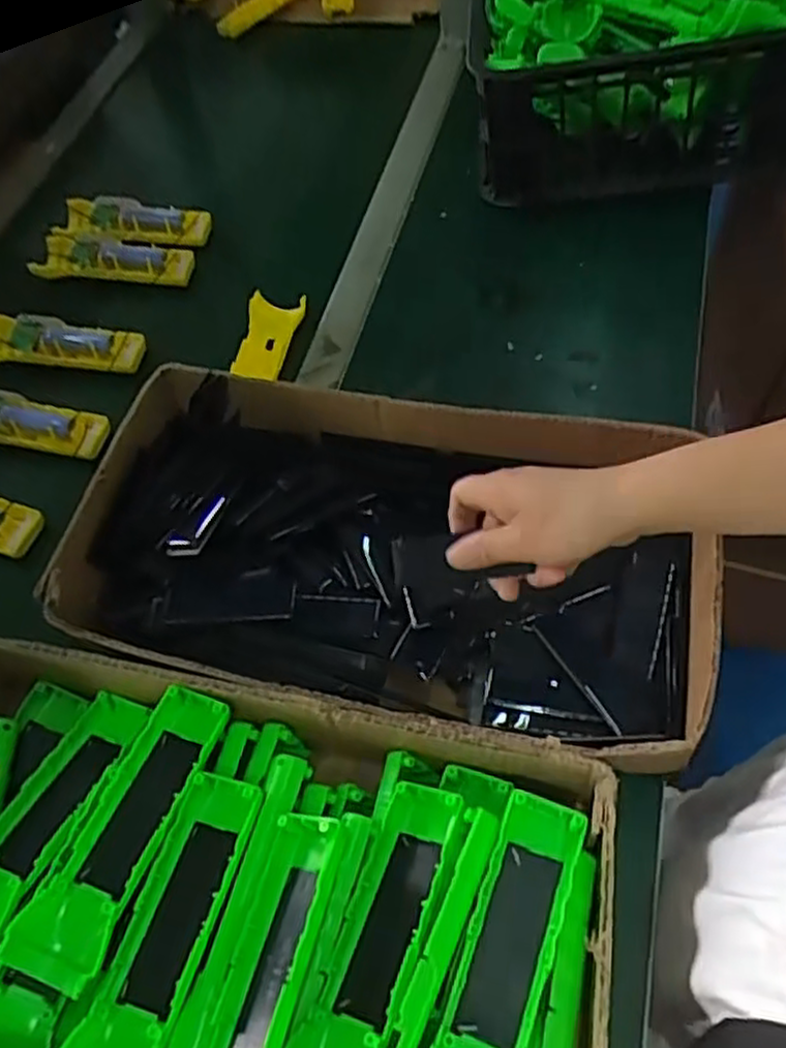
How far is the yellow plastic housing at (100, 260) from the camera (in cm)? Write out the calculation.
Edges: (27, 264), (192, 274)
Real span: about 17.6 cm
Span in pixels = sqrt((192 - 27)^2 + (274 - 264)^2) = 165 px
Focal length: about 780 px
Depth = focal length * real span / span in pixels = 780 * 17.6 / 165 = 83.2 cm
